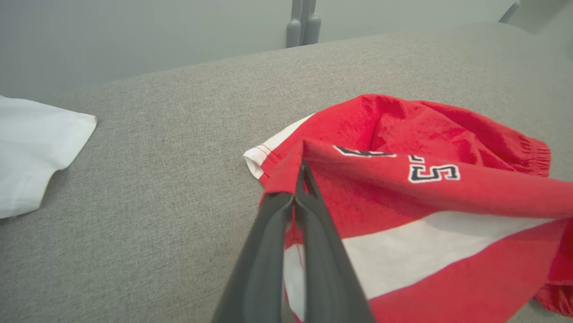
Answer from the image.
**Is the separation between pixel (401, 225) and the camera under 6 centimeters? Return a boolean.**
false

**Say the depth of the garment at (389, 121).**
19.8 centimeters

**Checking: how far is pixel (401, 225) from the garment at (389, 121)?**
9.3 centimeters

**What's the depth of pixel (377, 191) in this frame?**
16.0 centimeters

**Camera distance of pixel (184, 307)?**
13.6 centimeters

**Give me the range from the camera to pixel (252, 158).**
17.4 centimeters

